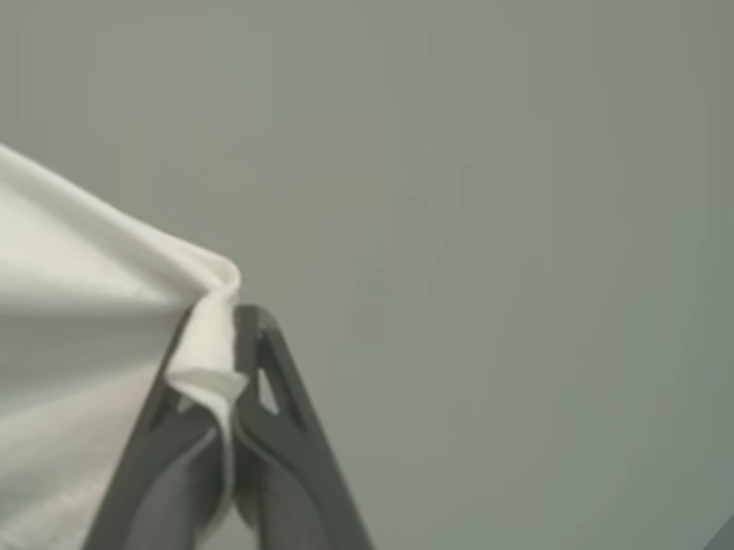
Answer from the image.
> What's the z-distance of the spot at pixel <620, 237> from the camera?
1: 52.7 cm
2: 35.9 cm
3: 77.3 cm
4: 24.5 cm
2
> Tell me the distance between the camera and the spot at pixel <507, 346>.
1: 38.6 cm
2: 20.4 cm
1
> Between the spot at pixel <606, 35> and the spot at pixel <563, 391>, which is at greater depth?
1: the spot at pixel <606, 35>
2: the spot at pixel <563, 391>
2
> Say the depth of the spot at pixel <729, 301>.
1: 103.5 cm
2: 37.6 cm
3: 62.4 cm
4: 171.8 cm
2
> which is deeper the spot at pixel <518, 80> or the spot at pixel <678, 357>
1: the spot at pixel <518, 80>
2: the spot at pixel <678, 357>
2
